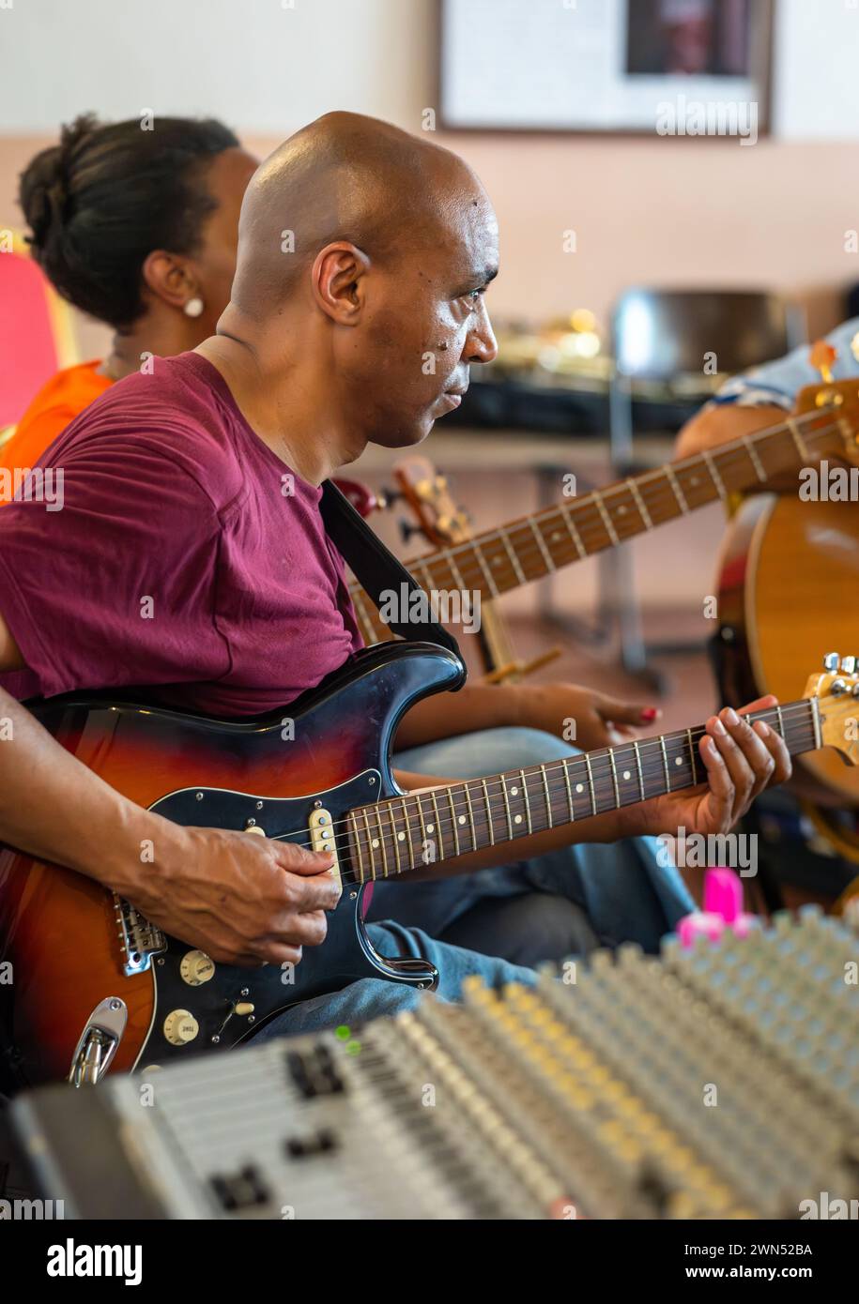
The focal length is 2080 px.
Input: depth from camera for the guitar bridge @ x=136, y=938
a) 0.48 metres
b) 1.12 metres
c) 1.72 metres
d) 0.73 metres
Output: c) 1.72 metres
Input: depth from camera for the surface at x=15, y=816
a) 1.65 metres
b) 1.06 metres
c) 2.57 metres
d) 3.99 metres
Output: a) 1.65 metres
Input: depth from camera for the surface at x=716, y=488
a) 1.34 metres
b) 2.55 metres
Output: b) 2.55 metres
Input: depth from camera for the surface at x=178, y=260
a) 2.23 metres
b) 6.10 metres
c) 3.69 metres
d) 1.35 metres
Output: a) 2.23 metres
